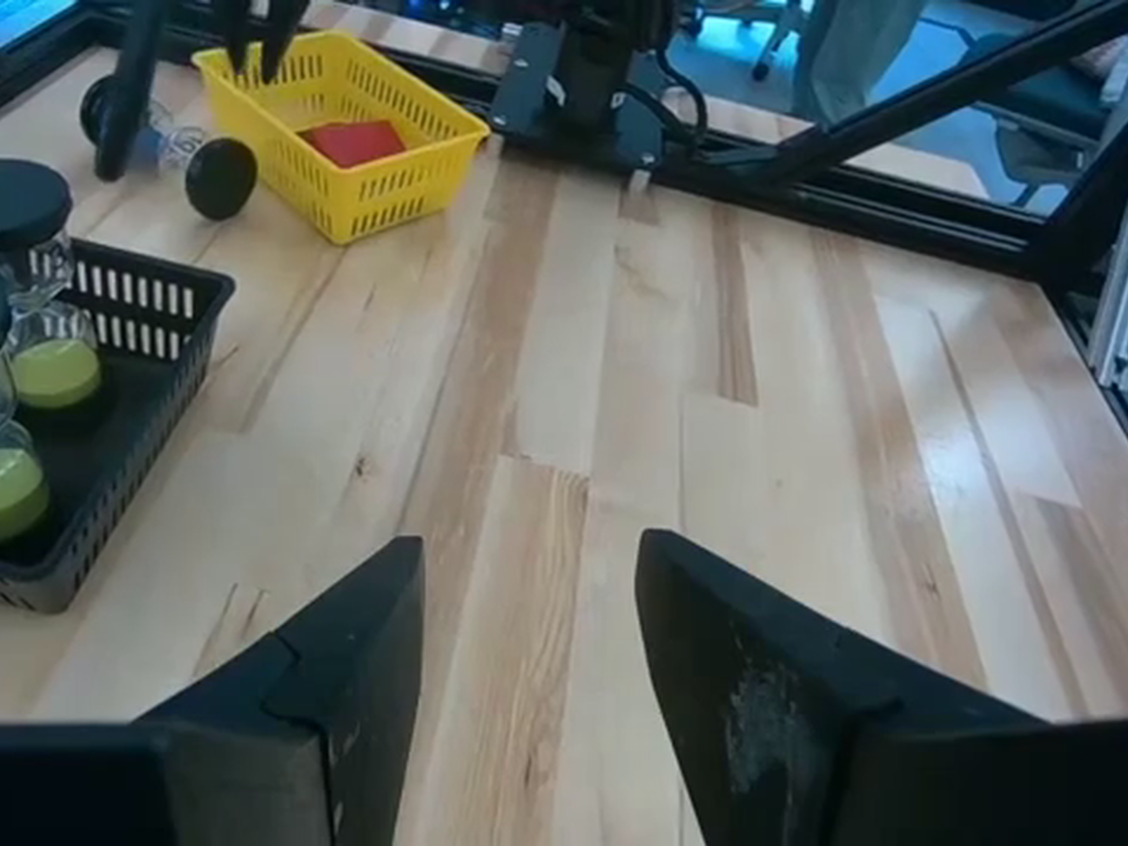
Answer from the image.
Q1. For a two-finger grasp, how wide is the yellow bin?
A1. Maybe 173mm.

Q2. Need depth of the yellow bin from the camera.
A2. 525mm or so.

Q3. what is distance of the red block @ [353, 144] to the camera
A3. 468mm, roughly.

